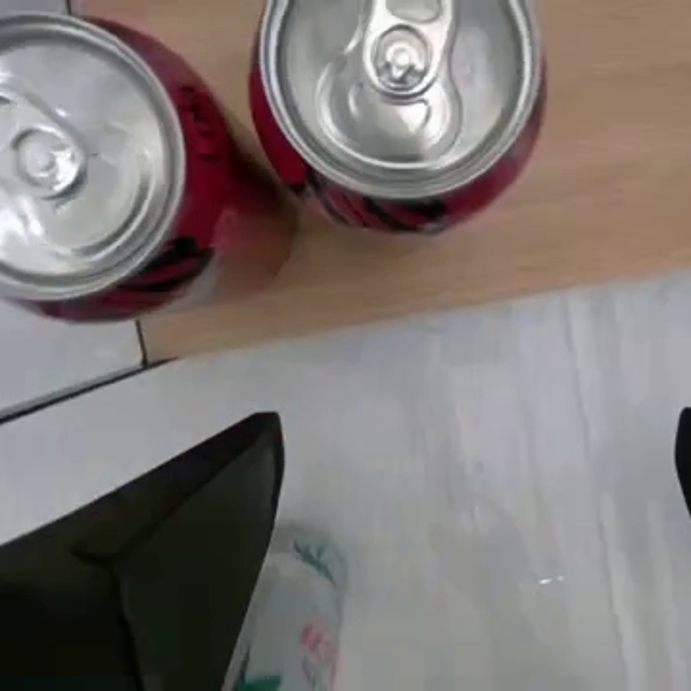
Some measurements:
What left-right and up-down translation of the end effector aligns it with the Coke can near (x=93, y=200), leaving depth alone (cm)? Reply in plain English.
Lining up the fingers on the Coke can near (x=93, y=200) means moving them 7.5 centimeters left and 4.0 centimeters up.
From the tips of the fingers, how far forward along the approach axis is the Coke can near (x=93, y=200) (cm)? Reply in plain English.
The fingertips would come level with the Coke can near (x=93, y=200) after a forward move of 2.7 centimeters.
